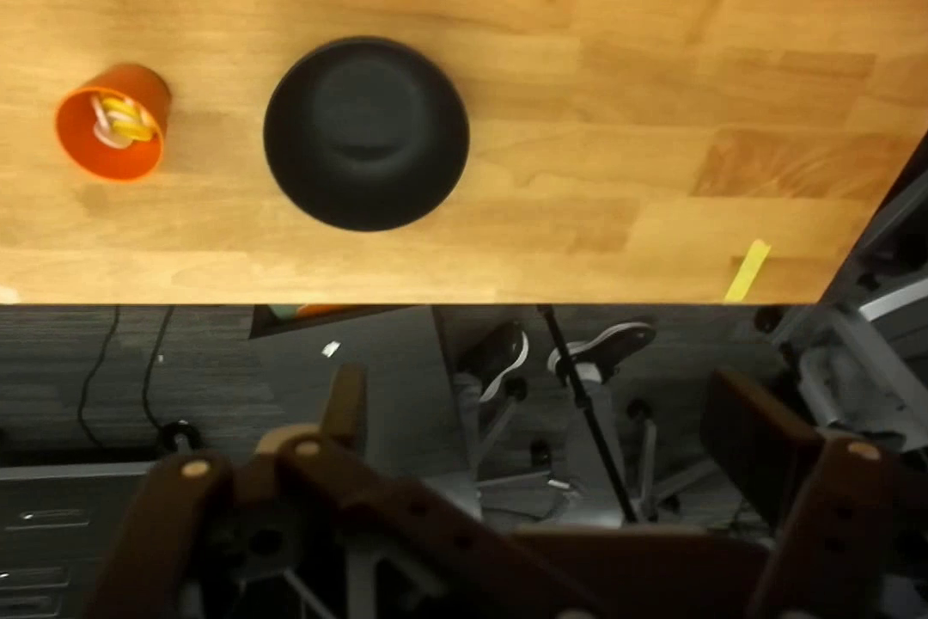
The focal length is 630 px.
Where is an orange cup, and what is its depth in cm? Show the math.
Pixel: (157, 94)
Opposite edges: (102, 177), (120, 64)
Span in the image = sqrt((120 - 102)^2 + (177 - 64)^2) = 114 px
Physical span ≈ 9.1 cm
Depth = focal length * physical span / span in the image = 630 * 9.1 / 114 = 50.3 cm
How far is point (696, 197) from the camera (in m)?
0.664
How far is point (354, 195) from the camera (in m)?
0.589
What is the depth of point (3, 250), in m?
0.633
